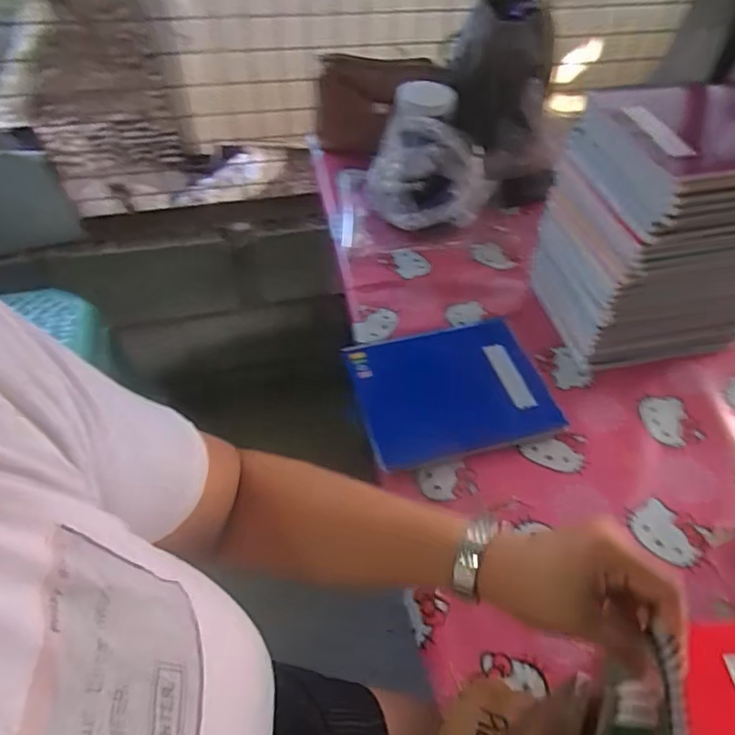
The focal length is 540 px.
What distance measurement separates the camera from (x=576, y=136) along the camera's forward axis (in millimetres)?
676

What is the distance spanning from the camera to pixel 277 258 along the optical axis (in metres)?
1.342

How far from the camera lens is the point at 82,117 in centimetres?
106.9

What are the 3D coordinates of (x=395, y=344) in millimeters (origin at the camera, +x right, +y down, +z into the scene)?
(42, -32, 779)

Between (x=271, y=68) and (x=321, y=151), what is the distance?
6.52 inches

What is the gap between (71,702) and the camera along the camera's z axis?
20.4cm

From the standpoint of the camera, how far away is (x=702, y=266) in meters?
0.645

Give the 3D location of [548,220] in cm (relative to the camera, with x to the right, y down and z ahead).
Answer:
(26.5, -21.2, 78.9)

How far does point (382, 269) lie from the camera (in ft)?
2.922

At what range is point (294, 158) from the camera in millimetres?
1214

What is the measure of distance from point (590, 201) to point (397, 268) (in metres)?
0.311

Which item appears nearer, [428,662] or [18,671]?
[18,671]

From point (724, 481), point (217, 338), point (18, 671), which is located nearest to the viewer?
point (18, 671)

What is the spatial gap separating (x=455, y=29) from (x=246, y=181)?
1.718 feet

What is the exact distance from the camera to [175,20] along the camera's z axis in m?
0.978

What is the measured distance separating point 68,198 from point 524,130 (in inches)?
35.13

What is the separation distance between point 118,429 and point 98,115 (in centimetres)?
100.6

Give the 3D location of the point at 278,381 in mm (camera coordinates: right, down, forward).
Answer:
(-231, 41, 1451)

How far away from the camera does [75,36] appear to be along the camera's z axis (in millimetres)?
974

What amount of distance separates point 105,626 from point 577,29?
4.431ft

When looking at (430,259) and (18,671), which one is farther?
(430,259)

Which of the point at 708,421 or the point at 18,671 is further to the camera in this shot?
the point at 708,421

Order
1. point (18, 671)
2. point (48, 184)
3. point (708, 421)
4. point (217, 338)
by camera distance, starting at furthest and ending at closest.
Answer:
point (217, 338)
point (48, 184)
point (708, 421)
point (18, 671)
